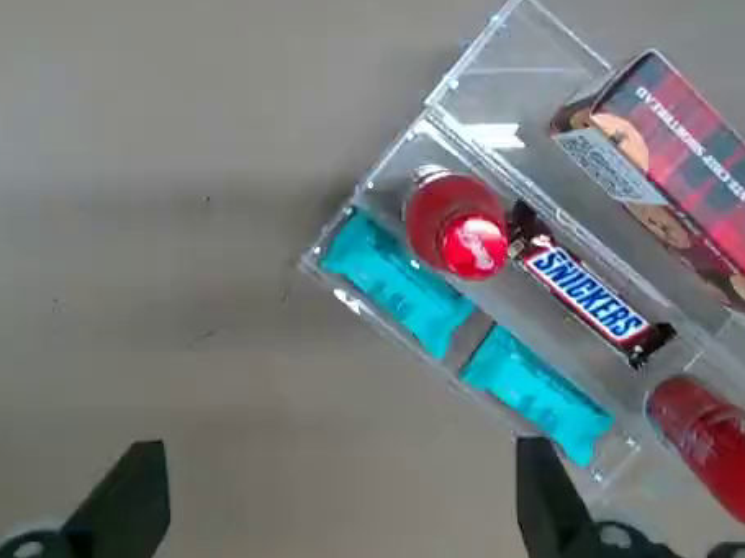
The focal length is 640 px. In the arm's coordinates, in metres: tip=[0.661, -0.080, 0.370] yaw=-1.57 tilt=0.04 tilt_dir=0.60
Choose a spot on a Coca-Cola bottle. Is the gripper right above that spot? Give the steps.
Coca-Cola bottle: at (452, 220)
Where the gripper would land: (381, 259)
Gap right in the picture ≈ 0.035 m
Gap up in the picture ≈ 0.047 m
Picture right, in the arm's axes = (cos(yaw), sin(yaw)) = (cos(-1.57), sin(-1.57)) = (0.001, -1.000)
Picture up, in the arm's axes = (-sin(yaw), cos(yaw)) = (1.000, 0.001)
Move = gap right × picture right + gap up × picture up = 0.035 × (0.001, -1.000) + 0.047 × (1.000, 0.001) = (0.047, -0.035) m
Target = tip + move = (0.661, -0.080) + (0.047, -0.035) = (0.708, -0.115) m
Length of the move = √(0.047² + (-0.035)²) = 0.059 m
Lined up (within 0.02 m)? 0.059 ≥ 0.02, so no
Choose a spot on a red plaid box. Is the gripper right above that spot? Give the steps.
Red plaid box: at (724, 220)
Where the gripper would land: (381, 259)
Gap right in the picture ≈ 0.156 m
Gap up in the picture ≈ 0.044 m
Picture right, in the arm's axes = (cos(yaw), sin(yaw)) = (cos(-1.57), sin(-1.57)) = (0.001, -1.000)
Picture up, in the arm's axes = (-sin(yaw), cos(yaw)) = (1.000, 0.001)
Move = gap right × picture right + gap up × picture up = 0.156 × (0.001, -1.000) + 0.044 × (1.000, 0.001) = (0.044, -0.156) m
Target = tip + move = (0.661, -0.080) + (0.044, -0.156) = (0.705, -0.236) m
Length of the move = √(0.044² + (-0.156)²) = 0.162 m
Lined up (within 0.02 m)? 0.162 ≥ 0.02, so no
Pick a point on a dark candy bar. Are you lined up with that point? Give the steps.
Dark candy bar: at (586, 303)
Where the gripper would land: (381, 259)
Gap right in the picture ≈ 0.138 m
Gap up in the picture ≈ -0.023 m
Picture right, in the arm's axes = (cos(yaw), sin(yaw)) = (cos(-1.57), sin(-1.57)) = (0.001, -1.000)
Picture up, in the arm's axes = (-sin(yaw), cos(yaw)) = (1.000, 0.001)
Move = gap right × picture right + gap up × picture up = 0.138 × (0.001, -1.000) + (-0.023) × (1.000, 0.001) = (-0.023, -0.138) m
Target = tip + move = (0.661, -0.080) + (-0.023, -0.138) = (0.638, -0.218) m
Length of the move = √((-0.023)² + (-0.138)²) = 0.140 m
Lined up (within 0.02 m)? 0.140 ≥ 0.02, so no
